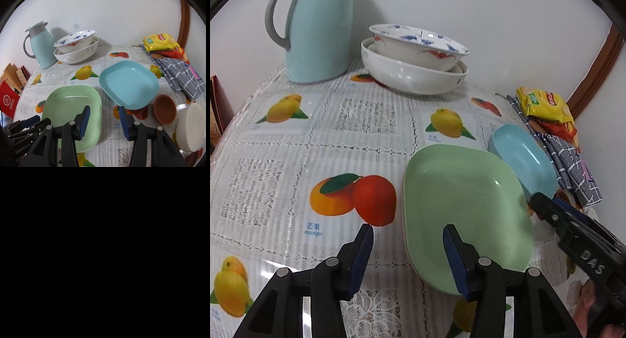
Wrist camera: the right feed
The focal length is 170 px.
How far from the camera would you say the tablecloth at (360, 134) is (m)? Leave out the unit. 0.199
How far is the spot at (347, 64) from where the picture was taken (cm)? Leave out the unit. 28.1
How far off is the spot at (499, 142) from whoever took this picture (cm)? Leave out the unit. 26.7
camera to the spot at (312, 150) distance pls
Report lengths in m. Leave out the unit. 0.168
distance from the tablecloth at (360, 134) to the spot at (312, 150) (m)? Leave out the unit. 0.060
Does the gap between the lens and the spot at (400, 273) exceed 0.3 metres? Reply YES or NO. NO
